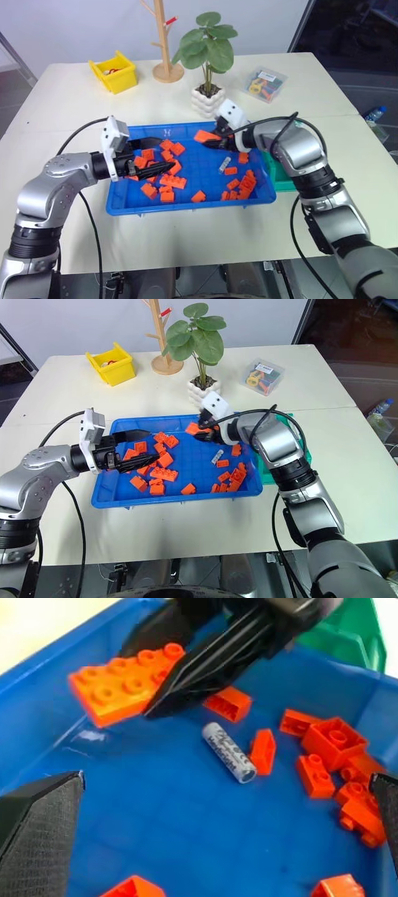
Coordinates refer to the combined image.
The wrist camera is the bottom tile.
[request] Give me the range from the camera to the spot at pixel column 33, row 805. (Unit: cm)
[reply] 7.4
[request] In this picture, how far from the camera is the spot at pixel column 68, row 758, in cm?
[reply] 24.9
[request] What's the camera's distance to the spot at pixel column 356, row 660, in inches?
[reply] 11.6
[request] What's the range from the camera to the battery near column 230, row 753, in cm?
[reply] 26.1
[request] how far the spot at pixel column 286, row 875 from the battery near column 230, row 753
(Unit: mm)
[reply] 81
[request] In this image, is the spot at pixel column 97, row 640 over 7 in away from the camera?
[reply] Yes.
